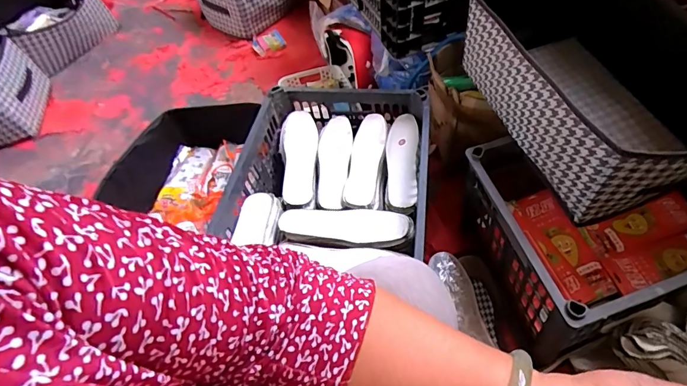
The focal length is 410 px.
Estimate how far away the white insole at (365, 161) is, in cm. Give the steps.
Edges: (371, 113), (360, 208)
Actual size ≈ 19.3 cm
Apparent size = √((371 - 360)² + (208 - 113)²) = 96 px
Distance from the camera = focal length × actual size / apparent size = 410 × 19.3 / 96 = 82.4 cm
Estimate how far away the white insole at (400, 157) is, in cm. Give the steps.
Edges: (404, 114), (401, 212)
Actual size ≈ 19.5 cm
Apparent size = √((404 - 401)² + (212 - 114)²) = 98 px
Distance from the camera = focal length × actual size / apparent size = 410 × 19.5 / 98 = 81.6 cm
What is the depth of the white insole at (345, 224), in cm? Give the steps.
Edges: (278, 226), (413, 226)
Actual size ≈ 24.6 cm
Apparent size = 413 - 278 = 135 px
Distance from the camera = focal length × actual size / apparent size = 410 × 24.6 / 135 = 74.7 cm
